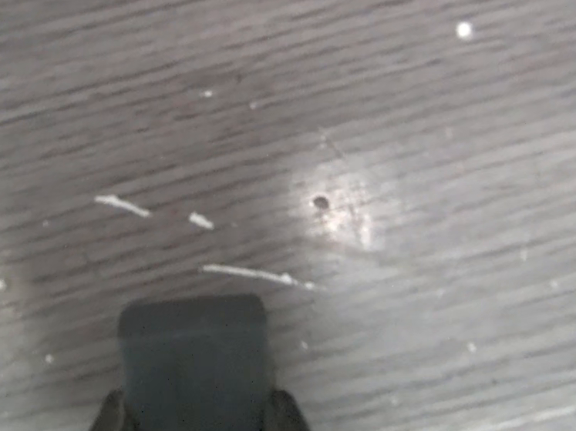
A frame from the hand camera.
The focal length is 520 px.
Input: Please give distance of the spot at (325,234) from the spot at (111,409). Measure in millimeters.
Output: 46 mm
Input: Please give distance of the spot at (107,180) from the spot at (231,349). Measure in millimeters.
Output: 33 mm
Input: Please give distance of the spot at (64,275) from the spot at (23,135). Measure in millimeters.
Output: 23 mm
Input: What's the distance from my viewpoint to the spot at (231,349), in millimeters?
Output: 87 mm
